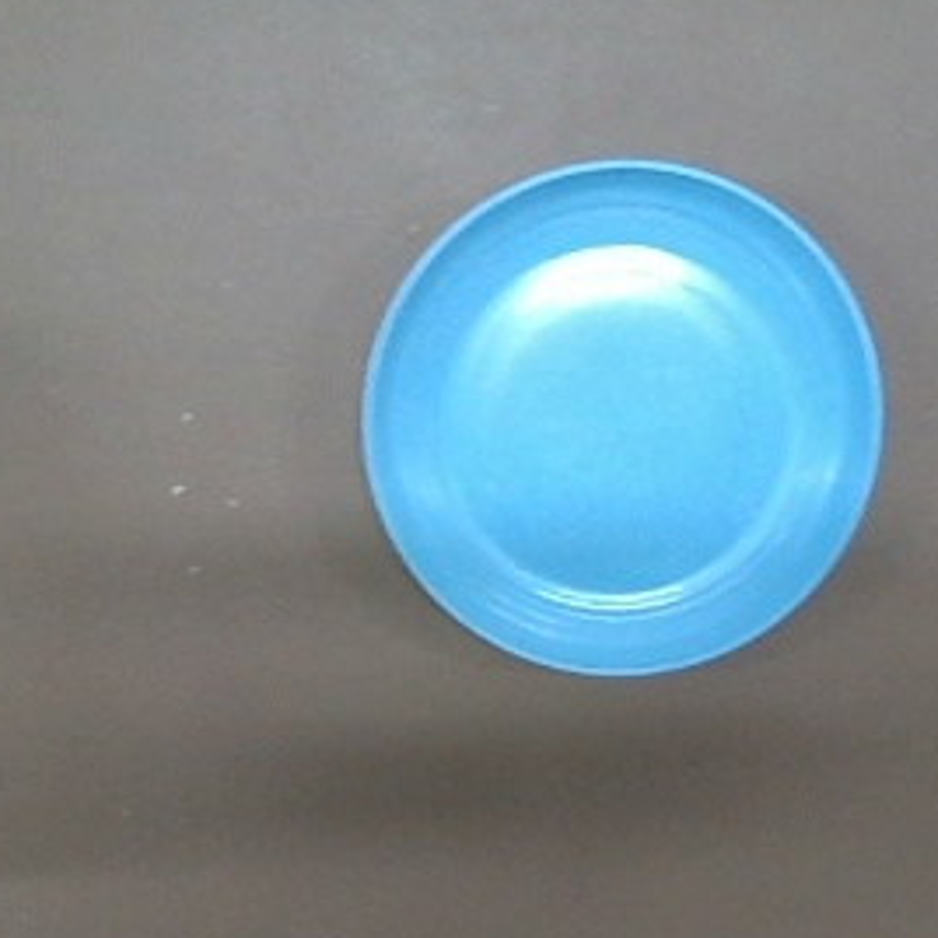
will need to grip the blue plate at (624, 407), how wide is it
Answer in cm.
19.8
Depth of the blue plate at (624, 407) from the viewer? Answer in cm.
53.7
